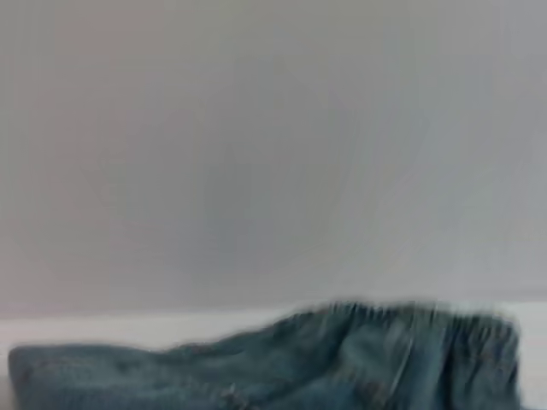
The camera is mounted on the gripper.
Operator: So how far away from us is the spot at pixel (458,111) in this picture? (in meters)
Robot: Maybe 0.462 meters.
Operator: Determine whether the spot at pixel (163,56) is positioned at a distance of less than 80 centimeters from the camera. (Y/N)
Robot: Y
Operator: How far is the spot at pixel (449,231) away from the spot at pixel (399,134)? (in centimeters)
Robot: About 13.2 centimeters apart.
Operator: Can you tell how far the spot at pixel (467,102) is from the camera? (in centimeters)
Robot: 46.1 centimeters from the camera.
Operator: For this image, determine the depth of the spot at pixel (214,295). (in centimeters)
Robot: About 45.3 centimeters from the camera.
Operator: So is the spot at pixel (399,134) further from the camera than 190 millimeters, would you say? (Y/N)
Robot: Y
